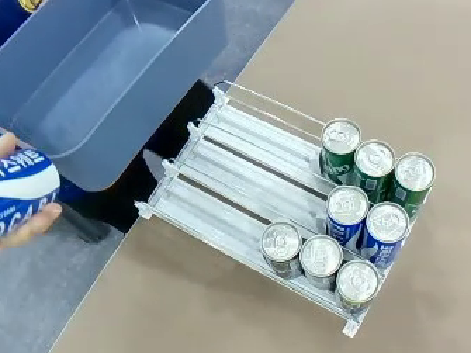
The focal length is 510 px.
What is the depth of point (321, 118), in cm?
79.4
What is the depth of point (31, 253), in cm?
178.6
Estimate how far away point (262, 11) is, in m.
1.983
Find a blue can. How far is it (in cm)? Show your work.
Location: (384, 235)
Edges: (365, 225), (401, 243)
Apparent size = √((401 − 365)² + (243 − 225)²) = 40 px
Physical size ≈ 4.7 cm
Distance = focal length × physical size ÷ apparent size = 510 × 4.7 ÷ 40 = 59.9 cm
